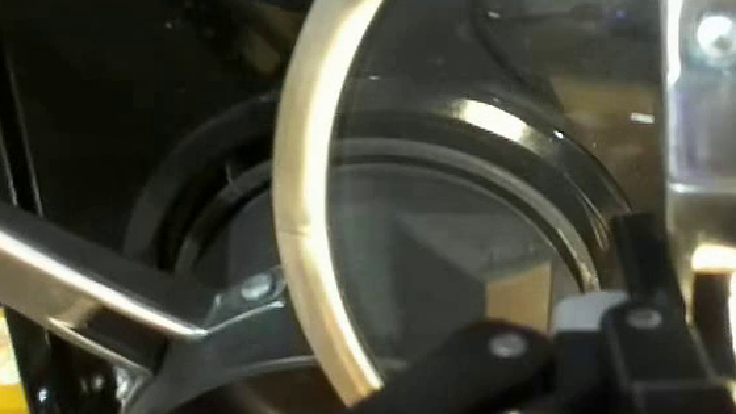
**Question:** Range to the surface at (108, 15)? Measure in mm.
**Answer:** approx. 377 mm

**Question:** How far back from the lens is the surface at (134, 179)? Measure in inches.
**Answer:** approx. 16.5 in

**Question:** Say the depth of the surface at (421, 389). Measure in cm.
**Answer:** approx. 11.3 cm

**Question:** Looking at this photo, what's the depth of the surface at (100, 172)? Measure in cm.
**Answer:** approx. 41.9 cm

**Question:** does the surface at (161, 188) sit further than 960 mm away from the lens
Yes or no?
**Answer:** no

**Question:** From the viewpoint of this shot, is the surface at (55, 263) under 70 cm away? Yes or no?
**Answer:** yes

